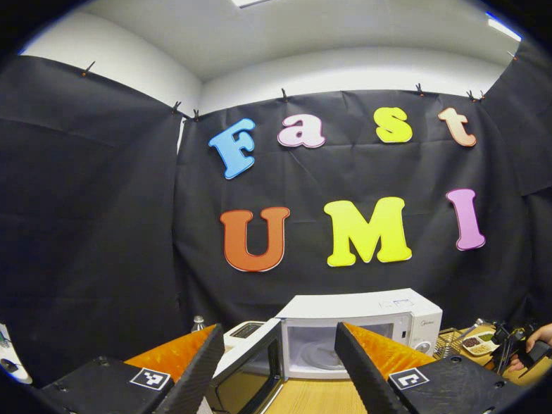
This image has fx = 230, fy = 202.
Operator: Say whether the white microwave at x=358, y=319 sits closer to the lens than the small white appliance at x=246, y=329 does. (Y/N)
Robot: Y.
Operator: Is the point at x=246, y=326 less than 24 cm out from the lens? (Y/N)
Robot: N.
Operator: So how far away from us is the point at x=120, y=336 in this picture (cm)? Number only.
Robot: 57.7
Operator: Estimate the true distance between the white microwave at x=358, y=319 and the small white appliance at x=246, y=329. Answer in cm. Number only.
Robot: 32.4
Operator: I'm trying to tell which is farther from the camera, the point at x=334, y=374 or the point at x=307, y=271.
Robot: point at x=307, y=271
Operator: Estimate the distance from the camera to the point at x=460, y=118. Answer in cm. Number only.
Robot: 80.7
